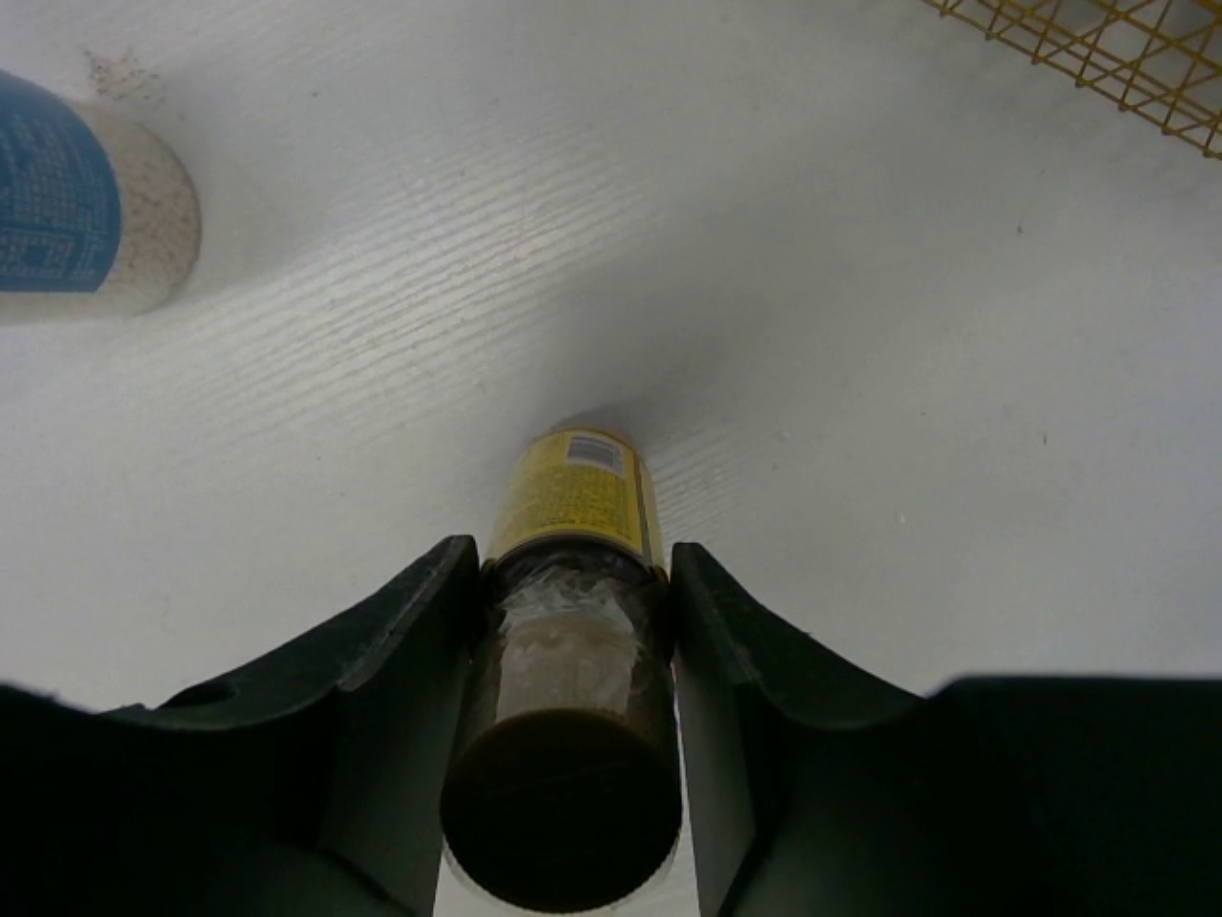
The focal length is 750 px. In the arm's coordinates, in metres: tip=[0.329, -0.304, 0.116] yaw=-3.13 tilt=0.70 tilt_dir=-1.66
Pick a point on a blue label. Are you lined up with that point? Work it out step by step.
Blue label: at (62, 218)
Going straight down, the gripper lands at: (575, 556)
Error right in the image ≈ -0.110 m
Error up in the image ≈ 0.068 m
Image right, in the arm's axes = (cos(yaw), sin(yaw)) = (cos(-3.13), sin(-3.13)) = (-1.000, -0.012)
Image up, in the arm's axes = (-sin(yaw), cos(yaw)) = (0.012, -1.000)
Move = error right × image right + error up × image up = -0.110 × (-1.000, -0.012) + 0.068 × (0.012, -1.000) = (0.111, -0.067) m
New position = tip + move = (0.329, -0.304) + (0.111, -0.067) = (0.440, -0.371) m
Length of the move = √(0.111² + (-0.067)²) = 0.130 m
Lined up (within 0.02 m)? 0.130 ≥ 0.02, so no
